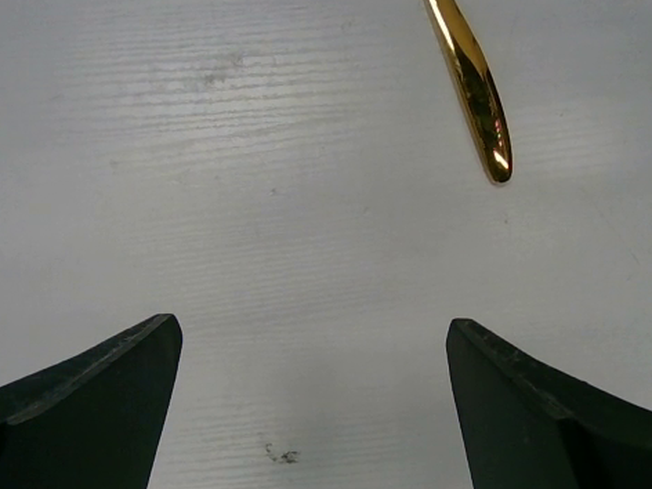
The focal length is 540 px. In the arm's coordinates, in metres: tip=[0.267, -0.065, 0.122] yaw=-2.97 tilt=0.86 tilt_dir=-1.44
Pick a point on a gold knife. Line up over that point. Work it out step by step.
Gold knife: at (462, 60)
Going straight down, the gripper lands at: (309, 296)
Error right in the image ≈ 0.070 m
Error up in the image ≈ 0.111 m
Image right, in the arm's axes = (cos(yaw), sin(yaw)) = (cos(-2.97), sin(-2.97)) = (-0.985, -0.171)
Image up, in the arm's axes = (-sin(yaw), cos(yaw)) = (0.171, -0.985)
Move = error right × image right + error up × image up = 0.070 × (-0.985, -0.171) + 0.111 × (0.171, -0.985) = (-0.050, -0.121) m
Goal = tip + move = (0.267, -0.065) + (-0.050, -0.121) = (0.217, -0.186) m
Distance to move = √((-0.050)² + (-0.121)²) = 0.131 m
Lined up before the move (within 0.02 m)? 0.131 ≥ 0.02, so no
